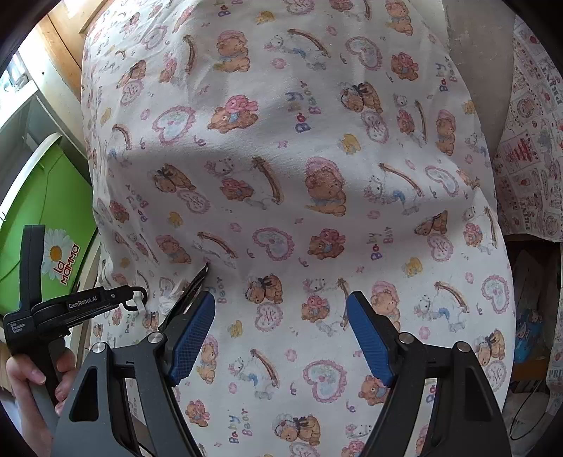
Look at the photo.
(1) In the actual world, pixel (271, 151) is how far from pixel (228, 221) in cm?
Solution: ~7.2cm
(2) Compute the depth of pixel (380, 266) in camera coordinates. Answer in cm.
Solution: Estimated at 16.6cm.
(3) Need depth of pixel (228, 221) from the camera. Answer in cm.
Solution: Depth: 16.8cm.
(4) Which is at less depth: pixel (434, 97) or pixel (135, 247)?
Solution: Pixel (434, 97), I think.
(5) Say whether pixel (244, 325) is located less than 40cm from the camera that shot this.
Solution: yes
